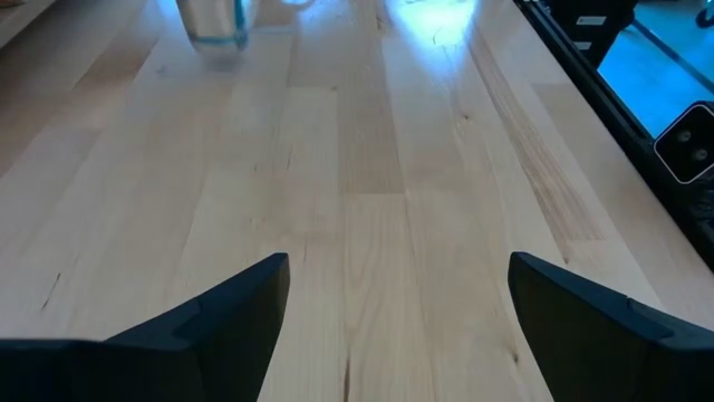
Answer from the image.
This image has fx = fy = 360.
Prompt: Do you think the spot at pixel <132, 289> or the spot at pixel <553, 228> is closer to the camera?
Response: Pretty sure it's the spot at pixel <132, 289>.

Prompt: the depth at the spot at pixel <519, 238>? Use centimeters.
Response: It's about 23.5 cm away.

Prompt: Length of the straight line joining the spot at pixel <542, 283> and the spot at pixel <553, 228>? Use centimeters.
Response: They're about 17.6 cm apart.

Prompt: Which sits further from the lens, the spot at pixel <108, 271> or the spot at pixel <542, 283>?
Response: My answer is the spot at pixel <108, 271>.

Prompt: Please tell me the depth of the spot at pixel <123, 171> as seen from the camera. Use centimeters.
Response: I'd say 25.8 cm.

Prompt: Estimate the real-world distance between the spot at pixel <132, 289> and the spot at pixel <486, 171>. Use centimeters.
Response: Around 24.6 cm, point to point.

